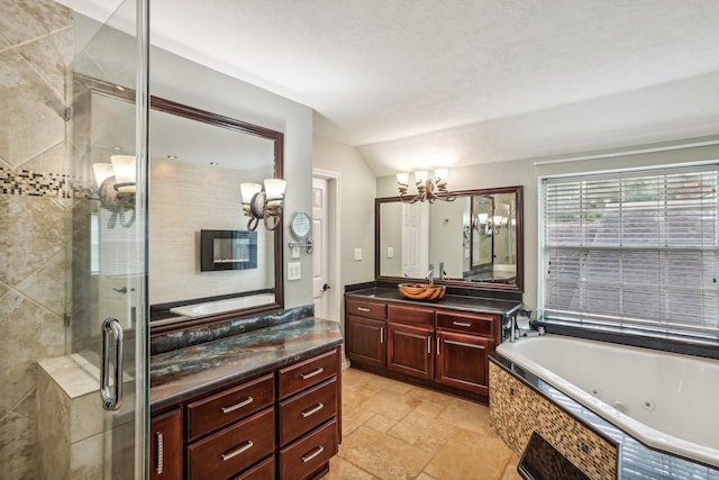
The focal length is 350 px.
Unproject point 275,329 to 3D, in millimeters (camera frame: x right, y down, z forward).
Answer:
(-546, 586, 2281)

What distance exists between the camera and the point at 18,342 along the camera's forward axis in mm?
1409

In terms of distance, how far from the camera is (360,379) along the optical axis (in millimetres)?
3541

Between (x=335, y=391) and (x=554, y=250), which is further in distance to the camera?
(x=554, y=250)

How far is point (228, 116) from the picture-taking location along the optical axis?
218 cm

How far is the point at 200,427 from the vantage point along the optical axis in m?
1.45

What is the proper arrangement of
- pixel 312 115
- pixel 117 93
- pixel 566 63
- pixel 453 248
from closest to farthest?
pixel 117 93, pixel 566 63, pixel 312 115, pixel 453 248

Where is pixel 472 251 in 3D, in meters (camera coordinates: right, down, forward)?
(1.16, 0.12, 3.60)

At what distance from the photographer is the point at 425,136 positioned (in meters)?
3.46

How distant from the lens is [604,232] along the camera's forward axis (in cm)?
305

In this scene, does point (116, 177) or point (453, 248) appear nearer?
point (116, 177)

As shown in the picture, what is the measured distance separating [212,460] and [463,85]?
2540 millimetres

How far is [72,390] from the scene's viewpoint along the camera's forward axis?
1229mm

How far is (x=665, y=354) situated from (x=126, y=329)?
3297mm

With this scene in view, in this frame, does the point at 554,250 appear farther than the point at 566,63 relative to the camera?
Yes

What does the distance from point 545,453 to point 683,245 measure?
2.08 metres

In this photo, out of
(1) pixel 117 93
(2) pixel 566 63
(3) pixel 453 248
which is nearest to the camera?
(1) pixel 117 93

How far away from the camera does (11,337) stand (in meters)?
1.39

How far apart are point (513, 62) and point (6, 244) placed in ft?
8.56

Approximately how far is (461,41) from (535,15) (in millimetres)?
356

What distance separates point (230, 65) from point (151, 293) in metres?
1.39

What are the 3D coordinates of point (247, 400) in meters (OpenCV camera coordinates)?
(-0.52, 0.74, 1.61)

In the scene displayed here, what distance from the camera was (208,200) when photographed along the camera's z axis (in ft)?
6.86
